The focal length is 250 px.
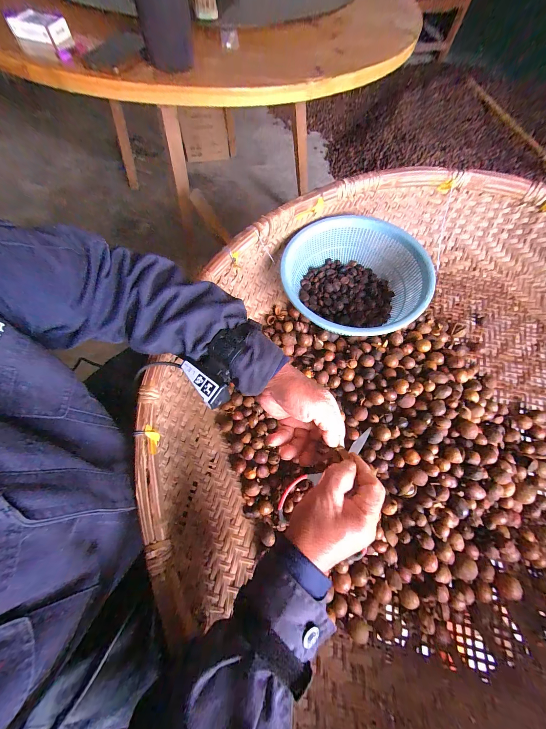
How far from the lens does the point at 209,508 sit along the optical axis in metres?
0.387

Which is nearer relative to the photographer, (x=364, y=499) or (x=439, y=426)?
(x=364, y=499)

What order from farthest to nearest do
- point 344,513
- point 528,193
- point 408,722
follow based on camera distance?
point 528,193, point 408,722, point 344,513

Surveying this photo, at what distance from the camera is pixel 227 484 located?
42.6 centimetres

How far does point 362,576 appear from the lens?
1.228ft

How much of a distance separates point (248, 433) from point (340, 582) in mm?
255

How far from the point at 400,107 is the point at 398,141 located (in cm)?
30.3

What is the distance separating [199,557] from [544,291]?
84.6 centimetres

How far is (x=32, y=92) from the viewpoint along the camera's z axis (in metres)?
1.301

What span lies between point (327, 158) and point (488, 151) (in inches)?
41.67

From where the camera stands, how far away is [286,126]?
6.133 feet

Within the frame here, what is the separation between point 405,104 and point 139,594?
260.0 cm

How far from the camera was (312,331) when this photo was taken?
54.1 centimetres

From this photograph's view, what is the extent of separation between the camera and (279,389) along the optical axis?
29.0 centimetres

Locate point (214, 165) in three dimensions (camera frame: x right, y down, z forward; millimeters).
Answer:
(-390, -1327, 1695)

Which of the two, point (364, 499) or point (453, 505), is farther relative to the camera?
point (453, 505)

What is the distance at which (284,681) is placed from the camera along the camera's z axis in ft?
0.682

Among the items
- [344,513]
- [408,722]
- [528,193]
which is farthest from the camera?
[528,193]

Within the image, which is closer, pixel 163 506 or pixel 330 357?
pixel 163 506

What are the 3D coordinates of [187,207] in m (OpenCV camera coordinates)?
(-0.536, -0.984, 1.593)

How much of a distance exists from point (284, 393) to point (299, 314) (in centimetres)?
30.8

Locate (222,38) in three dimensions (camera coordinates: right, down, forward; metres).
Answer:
(-0.123, -0.793, 0.618)

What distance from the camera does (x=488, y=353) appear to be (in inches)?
21.18
